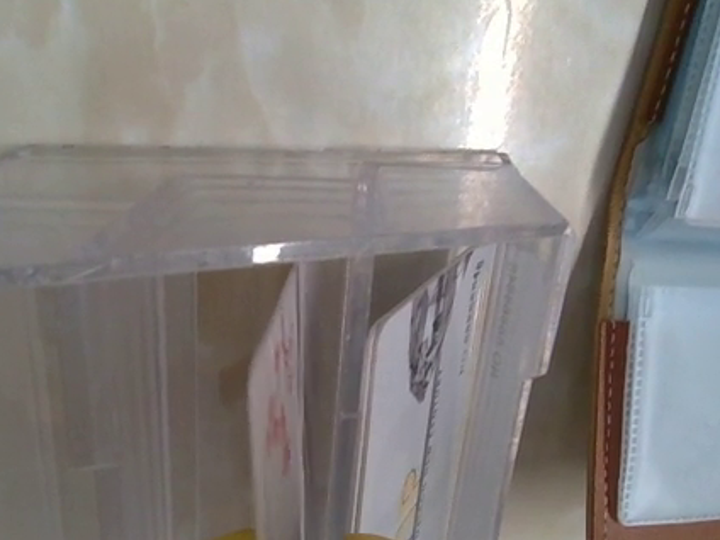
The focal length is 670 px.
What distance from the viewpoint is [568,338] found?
16.1cm

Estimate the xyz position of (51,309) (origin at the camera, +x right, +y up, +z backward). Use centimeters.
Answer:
(-5.6, -0.7, -11.8)

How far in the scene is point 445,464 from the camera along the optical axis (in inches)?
5.42

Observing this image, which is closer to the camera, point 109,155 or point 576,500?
point 109,155

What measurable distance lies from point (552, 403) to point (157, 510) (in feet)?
0.318

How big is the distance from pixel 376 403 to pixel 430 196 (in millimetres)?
35

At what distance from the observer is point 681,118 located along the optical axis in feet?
0.453

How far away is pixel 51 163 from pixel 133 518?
0.077 meters

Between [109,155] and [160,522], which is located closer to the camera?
[109,155]

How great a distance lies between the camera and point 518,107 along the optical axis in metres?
0.138

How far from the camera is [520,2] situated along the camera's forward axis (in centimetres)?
13.1

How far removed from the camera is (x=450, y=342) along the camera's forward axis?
0.402ft

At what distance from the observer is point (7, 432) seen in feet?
0.400

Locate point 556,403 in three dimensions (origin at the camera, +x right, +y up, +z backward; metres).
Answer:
(0.048, -0.033, -0.166)

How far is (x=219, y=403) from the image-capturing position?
0.134 meters

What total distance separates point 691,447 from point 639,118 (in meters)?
0.074

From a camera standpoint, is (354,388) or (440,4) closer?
(354,388)

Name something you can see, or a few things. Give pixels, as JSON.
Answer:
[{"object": "clear tray", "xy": [114, 233]}, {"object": "card", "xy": [277, 386]}]
